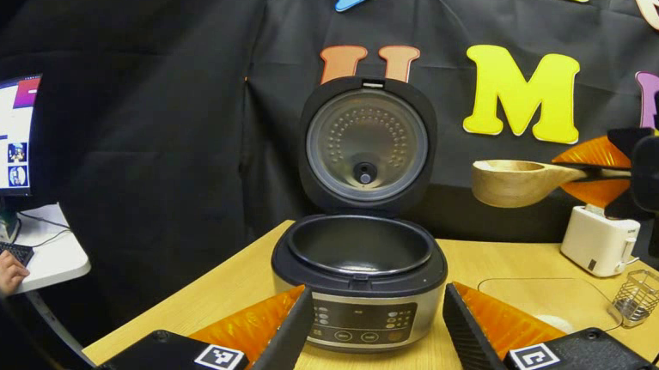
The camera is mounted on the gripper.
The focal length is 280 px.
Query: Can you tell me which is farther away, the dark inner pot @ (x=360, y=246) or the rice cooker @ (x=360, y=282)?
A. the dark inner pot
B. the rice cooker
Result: A
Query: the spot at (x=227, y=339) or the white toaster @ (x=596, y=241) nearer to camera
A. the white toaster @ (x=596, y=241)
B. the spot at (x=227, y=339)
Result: B
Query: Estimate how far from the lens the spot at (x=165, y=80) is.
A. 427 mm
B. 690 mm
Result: B
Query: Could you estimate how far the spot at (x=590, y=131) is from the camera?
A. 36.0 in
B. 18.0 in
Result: B
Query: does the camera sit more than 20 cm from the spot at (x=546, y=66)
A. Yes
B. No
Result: A
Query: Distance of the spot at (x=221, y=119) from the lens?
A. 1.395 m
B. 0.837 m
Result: B
